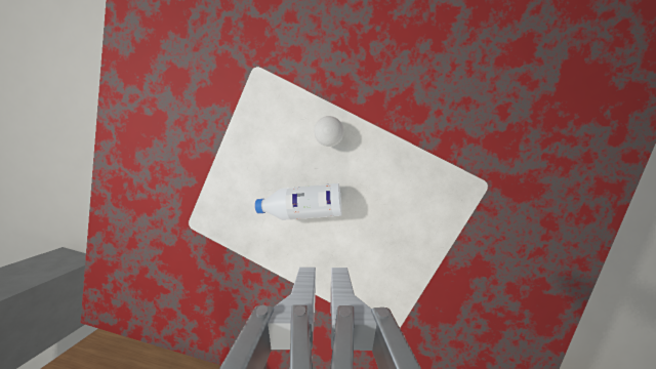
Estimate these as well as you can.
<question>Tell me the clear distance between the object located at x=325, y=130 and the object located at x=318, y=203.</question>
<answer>71 mm</answer>
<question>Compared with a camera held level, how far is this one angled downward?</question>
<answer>81°</answer>
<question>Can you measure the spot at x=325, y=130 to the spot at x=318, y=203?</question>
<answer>131 mm</answer>
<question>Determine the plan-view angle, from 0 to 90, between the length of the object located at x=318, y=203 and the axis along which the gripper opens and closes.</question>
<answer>7°</answer>
